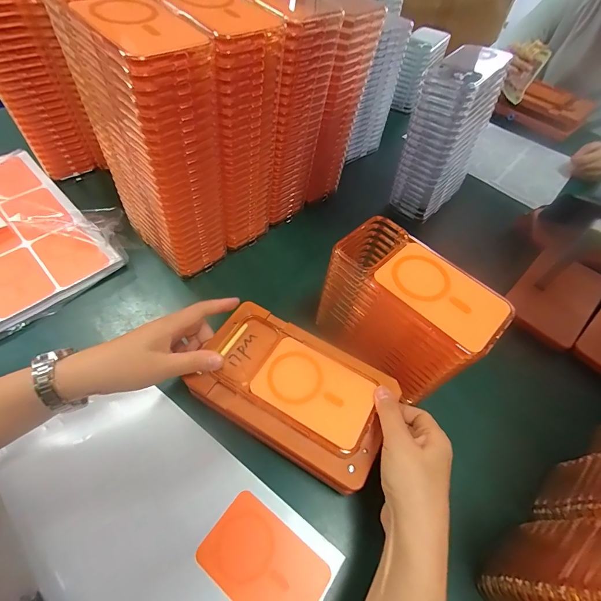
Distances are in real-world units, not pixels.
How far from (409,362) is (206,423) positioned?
0.227m

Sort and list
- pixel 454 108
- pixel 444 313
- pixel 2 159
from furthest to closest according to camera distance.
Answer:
1. pixel 2 159
2. pixel 454 108
3. pixel 444 313

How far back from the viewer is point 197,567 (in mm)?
297

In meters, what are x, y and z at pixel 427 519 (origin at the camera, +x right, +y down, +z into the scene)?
(0.089, 0.154, 0.236)

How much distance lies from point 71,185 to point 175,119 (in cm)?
42.5

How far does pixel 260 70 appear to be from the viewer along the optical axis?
0.333 meters

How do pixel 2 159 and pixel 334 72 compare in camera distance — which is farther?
pixel 2 159

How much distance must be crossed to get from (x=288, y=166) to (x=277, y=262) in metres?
0.146

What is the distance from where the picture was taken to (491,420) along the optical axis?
0.482 meters

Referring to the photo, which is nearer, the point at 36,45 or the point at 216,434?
the point at 216,434

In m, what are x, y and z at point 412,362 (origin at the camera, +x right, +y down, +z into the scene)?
(0.114, 0.063, 0.340)

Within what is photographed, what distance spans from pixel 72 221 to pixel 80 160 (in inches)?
6.34

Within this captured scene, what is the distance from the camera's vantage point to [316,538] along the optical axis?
32.2cm

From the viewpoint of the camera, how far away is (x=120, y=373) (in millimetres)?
300

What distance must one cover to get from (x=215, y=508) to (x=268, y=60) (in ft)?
1.442

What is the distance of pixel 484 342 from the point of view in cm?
28.4

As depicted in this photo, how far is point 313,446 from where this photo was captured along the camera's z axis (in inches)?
12.05

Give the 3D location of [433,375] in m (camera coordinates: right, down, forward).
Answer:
(0.131, 0.075, 0.332)

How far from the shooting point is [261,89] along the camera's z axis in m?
0.349

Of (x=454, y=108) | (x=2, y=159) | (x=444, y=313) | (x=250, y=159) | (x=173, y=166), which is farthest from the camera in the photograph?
(x=2, y=159)

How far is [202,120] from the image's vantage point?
0.327 metres

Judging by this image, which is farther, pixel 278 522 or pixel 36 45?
pixel 36 45

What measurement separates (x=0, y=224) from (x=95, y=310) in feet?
0.668
